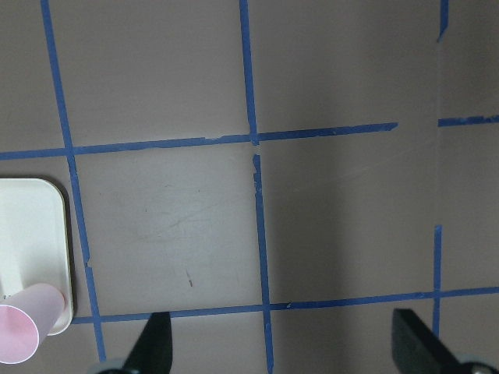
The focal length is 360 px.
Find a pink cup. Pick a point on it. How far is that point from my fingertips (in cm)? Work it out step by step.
Where the fingertips would meet: pixel (279, 318), depth ~ 16.0 cm
Pink cup: pixel (32, 311), depth ~ 42.9 cm
Ahead = object depth - fingertip depth = 42.9 - 16.0 = 26.9 cm
Right of the fingertips ~ -27.3 cm
Down from the fingertips ~ 8.9 cm
Straight-line distance = sqrt(ahead**2 + right**2 + down**2) = sqrt(26.9**2 + (-27.3)**2 + 8.9**2) = 39.3 cm
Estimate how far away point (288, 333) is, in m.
0.520
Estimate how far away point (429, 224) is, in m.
0.492
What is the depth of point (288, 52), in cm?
45.0
